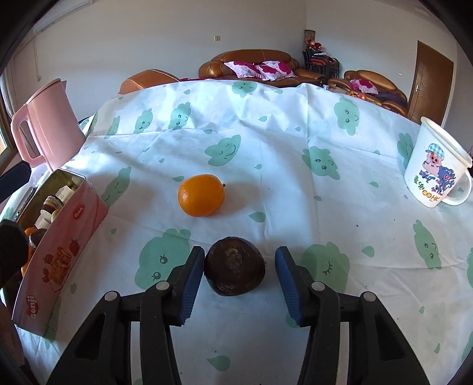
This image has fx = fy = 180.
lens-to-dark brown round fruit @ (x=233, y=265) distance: 10.5cm
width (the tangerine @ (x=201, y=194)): 3.9cm
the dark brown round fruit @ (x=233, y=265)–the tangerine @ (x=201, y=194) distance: 6.4cm
